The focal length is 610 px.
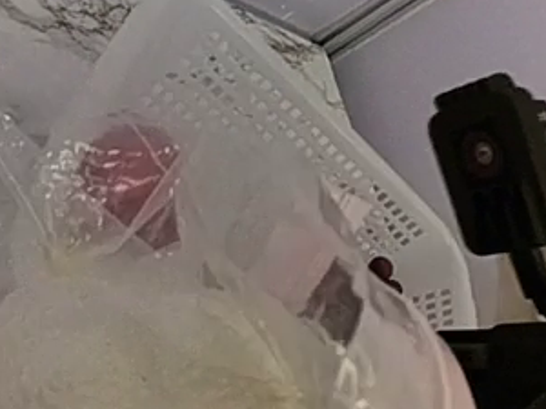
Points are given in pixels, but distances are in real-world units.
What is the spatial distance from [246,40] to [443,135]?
0.827 feet

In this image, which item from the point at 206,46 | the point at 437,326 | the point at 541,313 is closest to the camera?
the point at 541,313

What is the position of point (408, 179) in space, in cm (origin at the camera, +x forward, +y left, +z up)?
(71.8, -16.1, 3.0)

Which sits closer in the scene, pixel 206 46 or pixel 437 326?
pixel 206 46

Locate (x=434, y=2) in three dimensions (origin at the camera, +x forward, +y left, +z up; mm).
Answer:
(719, -199, 252)

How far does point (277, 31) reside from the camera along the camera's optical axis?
68.7cm

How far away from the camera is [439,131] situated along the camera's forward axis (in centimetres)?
18.8

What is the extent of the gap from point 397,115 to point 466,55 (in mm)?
114

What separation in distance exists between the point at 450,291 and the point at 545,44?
1.064ft

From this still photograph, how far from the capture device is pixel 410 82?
733mm

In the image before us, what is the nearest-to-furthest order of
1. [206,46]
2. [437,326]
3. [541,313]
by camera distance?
[541,313]
[206,46]
[437,326]

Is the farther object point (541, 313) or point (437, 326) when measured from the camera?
point (437, 326)

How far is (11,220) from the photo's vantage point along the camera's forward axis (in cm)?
33.9

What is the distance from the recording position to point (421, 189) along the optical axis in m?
0.705

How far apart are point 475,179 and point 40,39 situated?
1.101ft

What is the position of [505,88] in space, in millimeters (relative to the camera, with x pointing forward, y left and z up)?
(167, -67, 33)

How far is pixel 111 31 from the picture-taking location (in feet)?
1.525

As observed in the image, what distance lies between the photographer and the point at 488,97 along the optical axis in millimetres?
170

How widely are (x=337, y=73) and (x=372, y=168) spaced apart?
0.352 m

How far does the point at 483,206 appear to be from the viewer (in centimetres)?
18.3

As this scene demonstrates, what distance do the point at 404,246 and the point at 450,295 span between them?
59 millimetres

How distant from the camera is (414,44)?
28.89 inches
